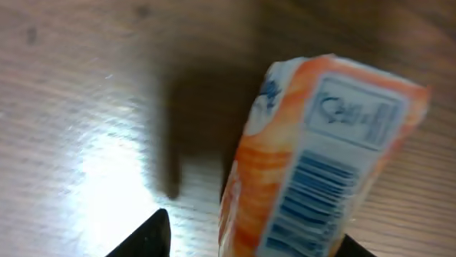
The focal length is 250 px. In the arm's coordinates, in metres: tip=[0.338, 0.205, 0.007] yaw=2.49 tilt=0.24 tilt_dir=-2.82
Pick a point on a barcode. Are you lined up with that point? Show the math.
Barcode: at (323, 181)
Going straight down, the gripper lands at: (222, 206)
Error right in the picture ≈ 0.017 m
Error up in the picture ≈ 0.034 m
Picture right, in the arm's axes = (cos(yaw), sin(yaw)) = (cos(2.49), sin(2.49)) = (-0.795, 0.606)
Picture up, in the arm's axes = (-sin(yaw), cos(yaw)) = (-0.606, -0.795)
Move = error right * picture right + error up * picture up = 0.017 * (-0.795, 0.606) + 0.034 * (-0.606, -0.795) = (-0.034, -0.017) m
Target = tip + move = (0.338, 0.205) + (-0.034, -0.017) = (0.304, 0.188) m
Length of the move = sqrt((-0.034)^2 + (-0.017)^2) = 0.038 m
Lined up (within 0.02 m)? 0.038 >= 0.02, so no
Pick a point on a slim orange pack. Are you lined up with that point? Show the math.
Slim orange pack: at (338, 111)
Going straight down, the gripper lands at: (222, 206)
Error right in the picture ≈ 0.019 m
Error up in the picture ≈ 0.050 m
Picture right, in the arm's axes = (cos(yaw), sin(yaw)) = (cos(2.49), sin(2.49)) = (-0.795, 0.606)
Picture up, in the arm's axes = (-sin(yaw), cos(yaw)) = (-0.606, -0.795)
Move = error right * picture right + error up * picture up = 0.019 * (-0.795, 0.606) + 0.050 * (-0.606, -0.795) = (-0.045, -0.028) m
Target = tip + move = (0.338, 0.205) + (-0.045, -0.028) = (0.293, 0.177) m
Length of the move = sqrt((-0.045)^2 + (-0.028)^2) = 0.053 m
Lined up (within 0.02 m)? 0.053 >= 0.02, so no
